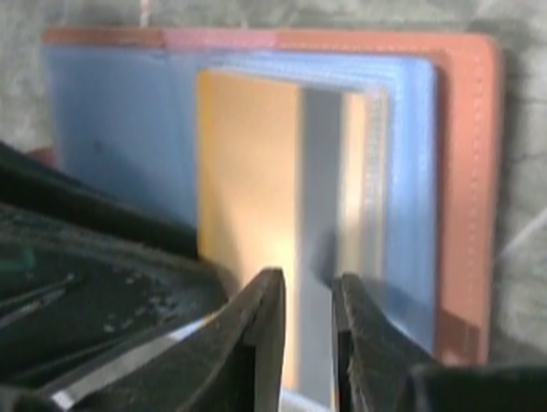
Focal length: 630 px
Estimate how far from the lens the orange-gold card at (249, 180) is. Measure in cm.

16.4

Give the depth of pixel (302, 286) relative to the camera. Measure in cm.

16.2

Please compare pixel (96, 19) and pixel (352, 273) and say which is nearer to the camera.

pixel (352, 273)

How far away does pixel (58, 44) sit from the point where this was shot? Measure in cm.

21.4

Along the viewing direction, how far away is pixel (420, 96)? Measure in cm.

12.8

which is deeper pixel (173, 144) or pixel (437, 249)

pixel (173, 144)

